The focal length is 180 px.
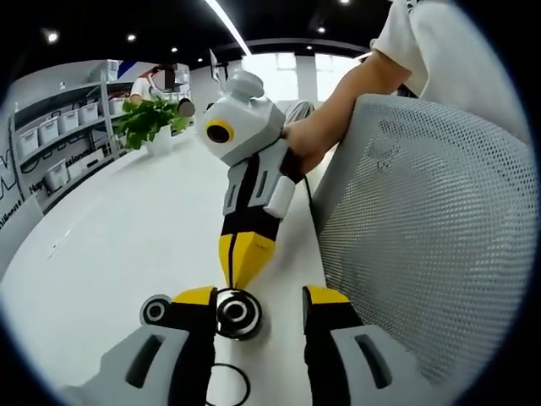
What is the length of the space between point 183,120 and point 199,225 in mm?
689

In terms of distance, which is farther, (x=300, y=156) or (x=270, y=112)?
(x=300, y=156)

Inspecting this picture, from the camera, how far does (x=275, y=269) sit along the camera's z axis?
0.181m

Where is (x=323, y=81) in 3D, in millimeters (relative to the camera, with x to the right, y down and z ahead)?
(1649, -3716, 4230)

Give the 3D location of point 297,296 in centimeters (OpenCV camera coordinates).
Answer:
(2.8, 8.5, 15.2)

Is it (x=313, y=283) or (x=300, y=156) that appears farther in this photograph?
(x=300, y=156)

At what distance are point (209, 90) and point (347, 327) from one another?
584.0 centimetres

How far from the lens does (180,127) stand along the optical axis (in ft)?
2.334

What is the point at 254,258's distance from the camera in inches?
5.23

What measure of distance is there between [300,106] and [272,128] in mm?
1046

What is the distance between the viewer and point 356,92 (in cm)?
20.3

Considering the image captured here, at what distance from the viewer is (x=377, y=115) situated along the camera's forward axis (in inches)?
6.65

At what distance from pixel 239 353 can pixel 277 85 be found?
5.714 meters

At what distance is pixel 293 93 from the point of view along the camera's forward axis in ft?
14.891

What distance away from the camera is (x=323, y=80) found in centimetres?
421.6

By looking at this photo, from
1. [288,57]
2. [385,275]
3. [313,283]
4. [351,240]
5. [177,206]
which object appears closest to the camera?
[385,275]

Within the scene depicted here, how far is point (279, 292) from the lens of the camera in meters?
0.157
